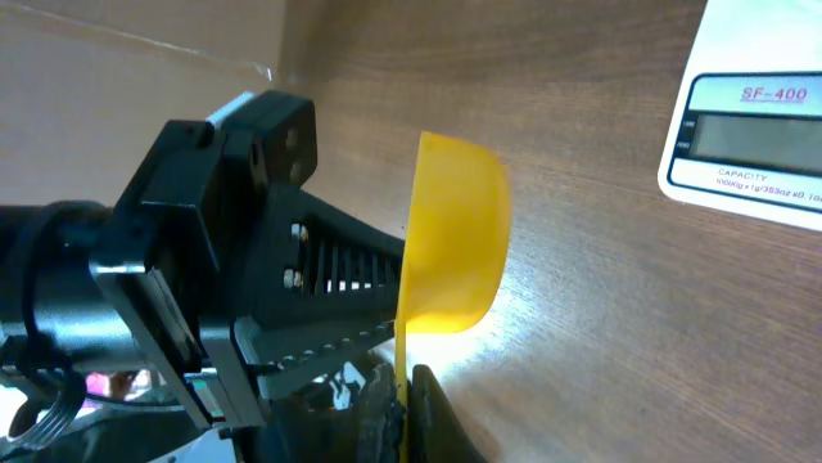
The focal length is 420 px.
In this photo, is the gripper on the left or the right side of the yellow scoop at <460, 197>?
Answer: left
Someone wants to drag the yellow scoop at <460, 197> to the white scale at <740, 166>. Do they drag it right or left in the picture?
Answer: right
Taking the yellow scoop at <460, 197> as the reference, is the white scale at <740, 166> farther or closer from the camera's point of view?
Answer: farther
